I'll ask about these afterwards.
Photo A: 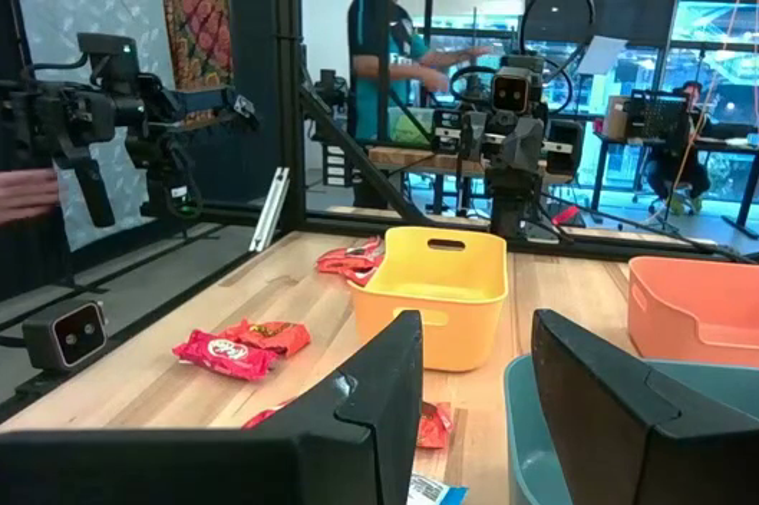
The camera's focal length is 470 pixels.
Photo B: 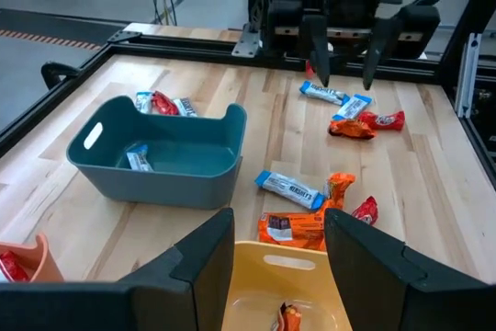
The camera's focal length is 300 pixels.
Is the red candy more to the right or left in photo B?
Right

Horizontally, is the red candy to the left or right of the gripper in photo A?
Left

